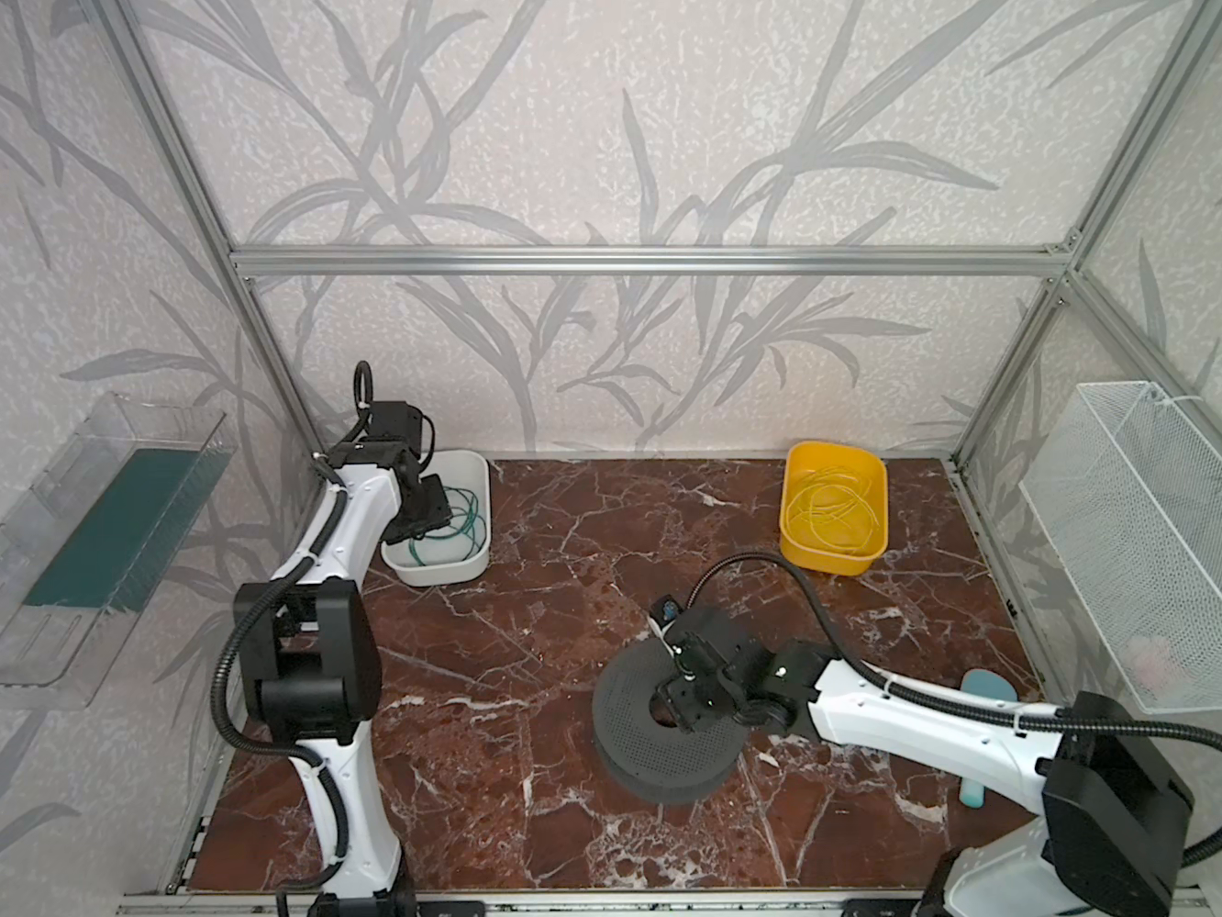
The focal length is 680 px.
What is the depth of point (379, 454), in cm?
70.8
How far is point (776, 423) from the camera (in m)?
1.238
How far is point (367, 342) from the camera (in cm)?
109.2
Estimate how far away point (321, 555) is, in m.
0.576
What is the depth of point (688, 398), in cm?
119.3
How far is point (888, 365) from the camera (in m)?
1.140
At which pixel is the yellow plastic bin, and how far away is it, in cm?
(833, 513), 113.4 cm
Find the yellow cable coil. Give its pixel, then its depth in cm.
(838, 508), 113.5 cm
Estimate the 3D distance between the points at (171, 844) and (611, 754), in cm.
57.4
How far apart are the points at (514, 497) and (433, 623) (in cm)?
27.5
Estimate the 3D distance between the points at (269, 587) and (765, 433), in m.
0.935
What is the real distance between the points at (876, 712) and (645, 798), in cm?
40.8
